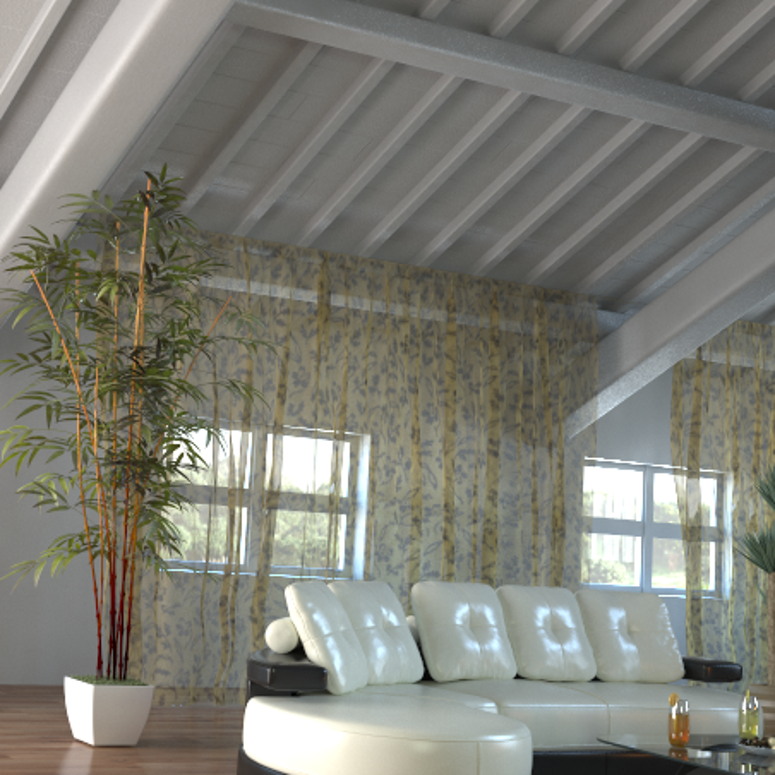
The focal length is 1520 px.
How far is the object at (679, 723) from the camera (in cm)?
551.1
